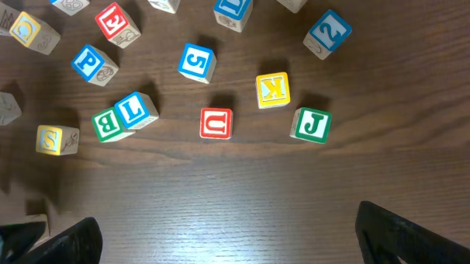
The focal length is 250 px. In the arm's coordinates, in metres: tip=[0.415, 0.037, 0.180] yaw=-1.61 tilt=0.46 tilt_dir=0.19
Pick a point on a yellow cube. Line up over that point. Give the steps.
Yellow cube: at (272, 82)
Spot straight below the gripper: (239, 174)
Error right in the image ≈ 0.034 m
Error up in the image ≈ 0.092 m
Image right, in the arm's axes = (cos(yaw), sin(yaw)) = (cos(-1.61), sin(-1.61)) = (-0.039, -0.999)
Image up, in the arm's axes = (-sin(yaw), cos(yaw)) = (0.999, -0.039)
Move = error right × image right + error up × image up = 0.034 × (-0.039, -0.999) + 0.092 × (0.999, -0.039) = (0.091, -0.038) m
New position = tip + move = (0.415, 0.037) + (0.091, -0.038) = (0.506, -0.001) m
Distance to move = √(0.091² + (-0.038)²) = 0.099 m
Lined up already (within 0.02 m)? 0.099 ≥ 0.02, so no
